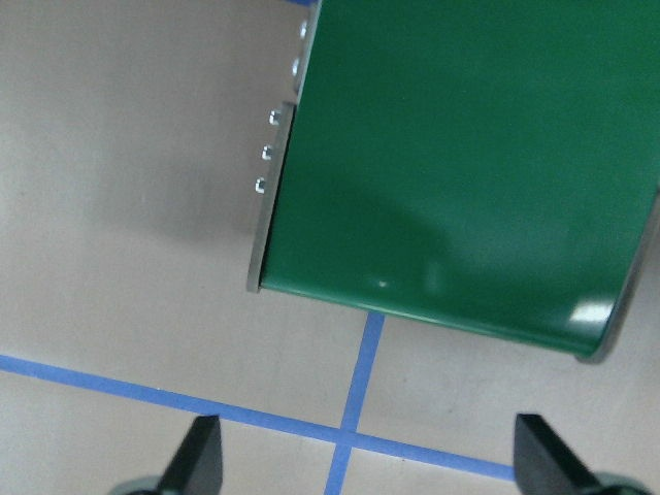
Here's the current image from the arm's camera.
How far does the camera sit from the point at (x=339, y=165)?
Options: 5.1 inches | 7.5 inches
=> 7.5 inches
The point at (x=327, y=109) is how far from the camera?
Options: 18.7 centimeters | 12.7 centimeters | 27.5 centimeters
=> 18.7 centimeters
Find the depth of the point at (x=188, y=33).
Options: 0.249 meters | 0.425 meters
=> 0.249 meters
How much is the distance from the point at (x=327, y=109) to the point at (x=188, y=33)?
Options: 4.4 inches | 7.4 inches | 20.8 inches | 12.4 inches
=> 4.4 inches
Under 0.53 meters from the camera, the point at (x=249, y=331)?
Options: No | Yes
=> Yes
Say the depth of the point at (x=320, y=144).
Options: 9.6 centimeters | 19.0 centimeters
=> 19.0 centimeters
